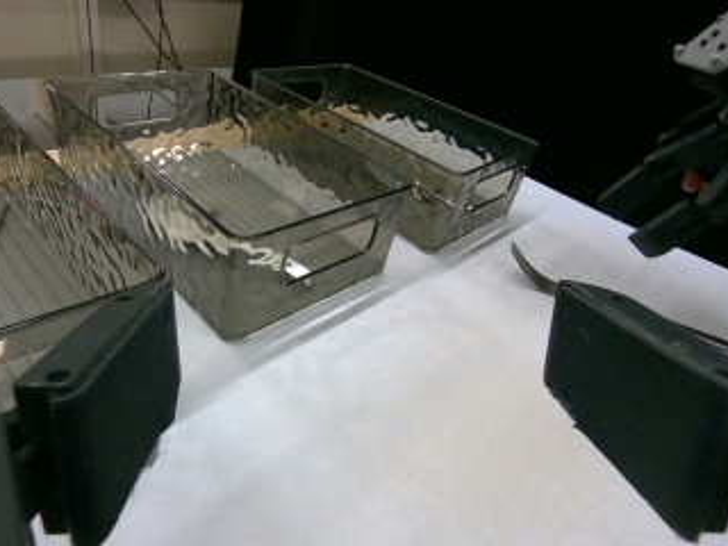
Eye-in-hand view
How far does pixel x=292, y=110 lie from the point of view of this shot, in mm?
483 millimeters
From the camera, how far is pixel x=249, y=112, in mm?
450 millimeters
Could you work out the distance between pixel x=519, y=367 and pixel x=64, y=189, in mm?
307 millimeters
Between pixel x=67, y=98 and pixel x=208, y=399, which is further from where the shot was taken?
Pixel x=67, y=98
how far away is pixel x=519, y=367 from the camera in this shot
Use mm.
340 millimeters
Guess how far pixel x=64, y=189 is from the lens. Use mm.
273 millimeters
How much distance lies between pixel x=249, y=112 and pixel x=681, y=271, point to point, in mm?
451 millimeters
